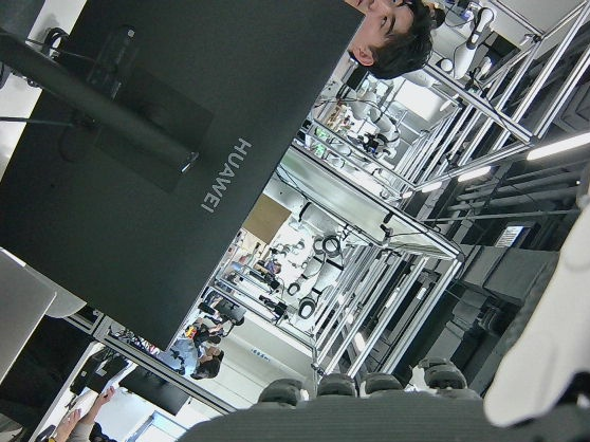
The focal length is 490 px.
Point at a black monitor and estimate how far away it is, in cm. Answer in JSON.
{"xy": [132, 233], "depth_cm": 67.1}
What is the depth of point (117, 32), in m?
0.634
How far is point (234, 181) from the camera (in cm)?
65.2
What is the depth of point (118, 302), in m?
0.694
